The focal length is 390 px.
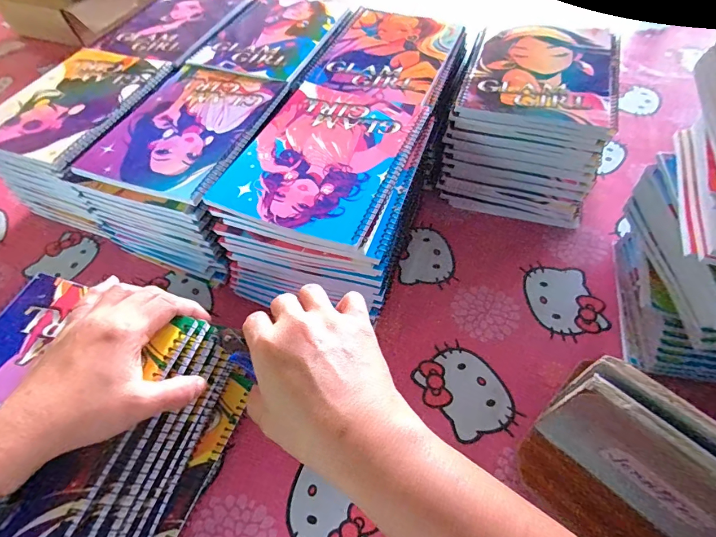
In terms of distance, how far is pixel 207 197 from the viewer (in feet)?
1.14

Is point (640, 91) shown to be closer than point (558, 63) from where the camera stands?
No

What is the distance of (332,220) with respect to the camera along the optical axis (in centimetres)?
32.8

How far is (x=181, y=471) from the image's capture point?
0.31 m

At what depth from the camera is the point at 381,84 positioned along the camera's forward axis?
17.39 inches

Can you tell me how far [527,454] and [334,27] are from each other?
1.774ft

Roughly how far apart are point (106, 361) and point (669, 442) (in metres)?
0.34

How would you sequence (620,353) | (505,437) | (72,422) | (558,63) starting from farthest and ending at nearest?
(558,63) > (620,353) > (505,437) > (72,422)

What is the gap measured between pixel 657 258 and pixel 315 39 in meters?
0.46

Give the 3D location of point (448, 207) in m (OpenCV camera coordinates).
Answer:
(0.113, -0.075, 0.484)

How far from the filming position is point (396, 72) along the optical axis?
1.486 ft

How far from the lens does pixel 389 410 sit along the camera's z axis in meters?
0.20

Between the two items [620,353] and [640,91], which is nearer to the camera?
[620,353]

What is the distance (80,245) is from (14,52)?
646 mm

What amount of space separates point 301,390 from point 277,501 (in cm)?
18.2

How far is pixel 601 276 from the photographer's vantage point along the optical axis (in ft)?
1.38

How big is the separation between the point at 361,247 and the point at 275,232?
0.08 m

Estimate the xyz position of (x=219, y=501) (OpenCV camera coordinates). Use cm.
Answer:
(-11.5, 19.4, 32.5)

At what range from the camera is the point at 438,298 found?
1.375 feet

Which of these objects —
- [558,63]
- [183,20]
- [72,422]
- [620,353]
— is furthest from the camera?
[183,20]

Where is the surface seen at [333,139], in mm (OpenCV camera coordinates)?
(-25, -129, 392)

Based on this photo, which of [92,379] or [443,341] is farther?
[443,341]

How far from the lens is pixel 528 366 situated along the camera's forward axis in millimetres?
371
